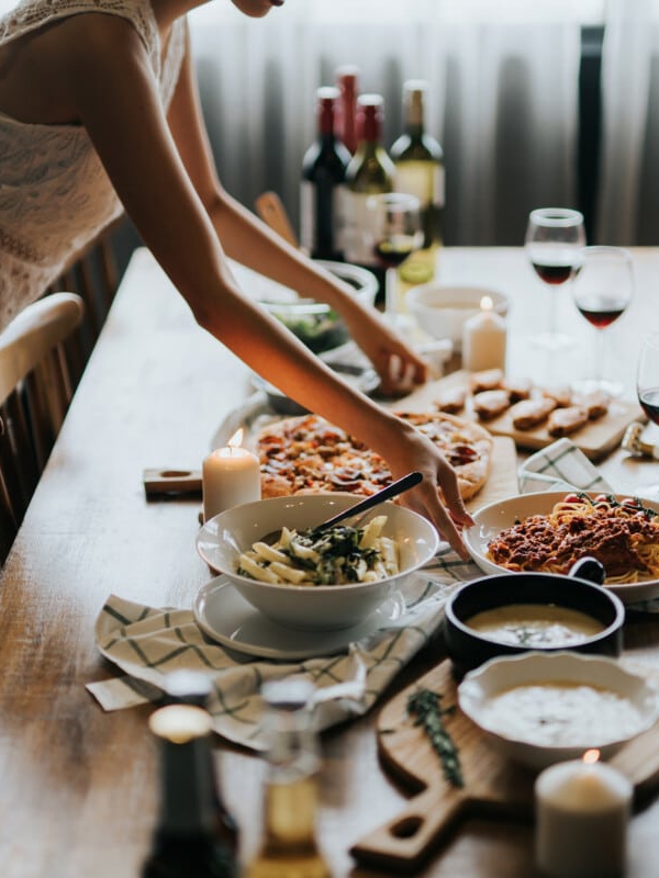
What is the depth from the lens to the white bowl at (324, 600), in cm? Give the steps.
Edge pixels: (196, 548), (439, 548)
True size across the view ≈ 24.3 cm
Size in the image = 439 - 196 = 243 px
Focal length ≈ 1370 px
Depth = focal length * true size / size in the image = 1370 * 24.3 / 243 = 137.0 cm
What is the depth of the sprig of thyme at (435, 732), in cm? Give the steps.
Edge pixels: (417, 688), (458, 789)
True size across the view ≈ 8.9 cm
Size in the image = sqrt((458 - 417)^2 + (789 - 688)^2) = 109 px
Depth = focal length * true size / size in the image = 1370 * 8.9 / 109 = 111.9 cm
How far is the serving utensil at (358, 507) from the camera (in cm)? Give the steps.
Edge pixels: (310, 538), (422, 475)
True size across the view ≈ 13.1 cm
Size in the image = sqrt((422 - 310)^2 + (538 - 475)^2) = 129 px
Depth = focal length * true size / size in the image = 1370 * 13.1 / 129 = 139.1 cm
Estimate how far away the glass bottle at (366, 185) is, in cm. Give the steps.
Edge pixels: (364, 94), (382, 300)
True size across the view ≈ 36.0 cm
Size in the image = sqrt((382 - 364)^2 + (300 - 94)^2) = 207 px
Depth = focal length * true size / size in the image = 1370 * 36.0 / 207 = 238.3 cm
